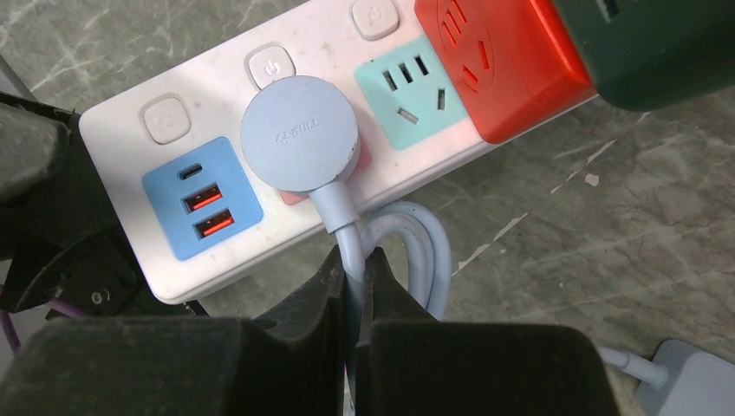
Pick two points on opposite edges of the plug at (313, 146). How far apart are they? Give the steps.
Actual span ≈ 3.3 cm
Edges: (281, 190), (348, 102)
Span in pixels = sqrt((348 - 281)^2 + (190 - 102)^2) = 111 px
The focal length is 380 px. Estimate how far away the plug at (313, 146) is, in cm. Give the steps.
Distance from the camera = focal length * actual span / span in pixels = 380 * 3.3 / 111 = 11.3 cm
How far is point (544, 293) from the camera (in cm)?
21.4
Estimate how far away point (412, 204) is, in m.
0.15
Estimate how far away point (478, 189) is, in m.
0.22
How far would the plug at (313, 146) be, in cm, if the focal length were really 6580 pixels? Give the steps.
Distance from the camera = focal length * actual span / span in pixels = 6580 * 3.3 / 111 = 195.6 cm
